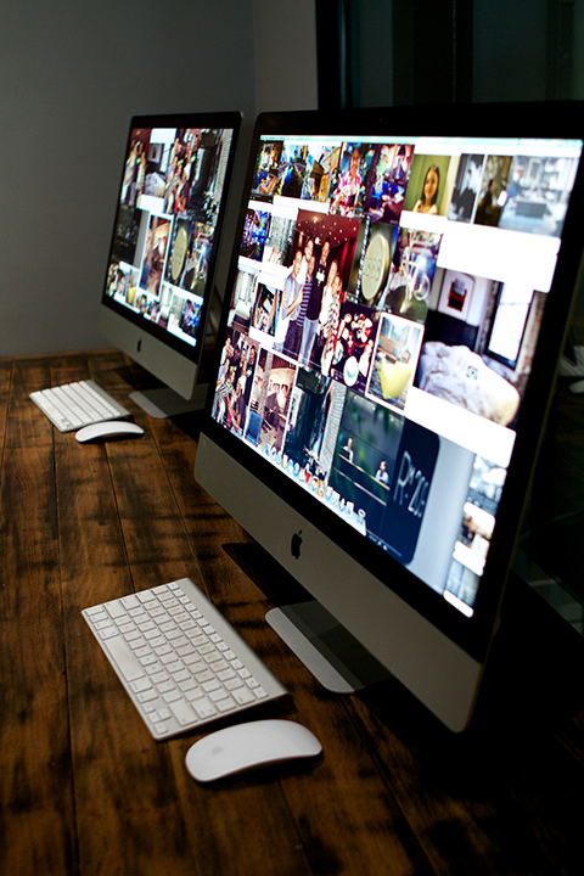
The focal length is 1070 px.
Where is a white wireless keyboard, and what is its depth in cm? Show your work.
Pixel: (179, 658)
Edge pixels: (94, 607), (264, 702)
Size in the image = √((264 − 94)² + (702 − 607)²) = 195 px
Actual size ≈ 18.5 cm
Depth = focal length × actual size / size in the image = 1070 × 18.5 / 195 = 101.5 cm
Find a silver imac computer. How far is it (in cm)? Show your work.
Pixel: (168, 248)
Edge pixels: (151, 414), (183, 114)
Size in the image = √((183 − 151)² + (414 − 114)²) = 302 px
Actual size ≈ 45.9 cm
Depth = focal length × actual size / size in the image = 1070 × 45.9 / 302 = 162.6 cm
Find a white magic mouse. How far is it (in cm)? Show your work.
Pixel: (250, 748)
Edge pixels: (186, 761), (314, 735)
Size in the image = √((314 − 186)² + (761 − 735)²) = 131 px
Actual size ≈ 11.2 cm
Depth = focal length × actual size / size in the image = 1070 × 11.2 / 131 = 91.5 cm
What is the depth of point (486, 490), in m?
0.815
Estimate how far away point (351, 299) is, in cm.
96.3
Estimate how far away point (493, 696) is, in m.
1.008
